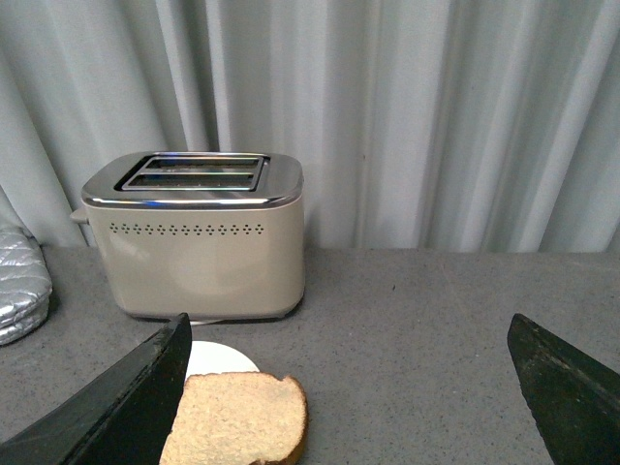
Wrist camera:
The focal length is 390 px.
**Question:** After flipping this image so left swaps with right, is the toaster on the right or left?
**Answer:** Right

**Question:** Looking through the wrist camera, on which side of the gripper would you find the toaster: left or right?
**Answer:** Left

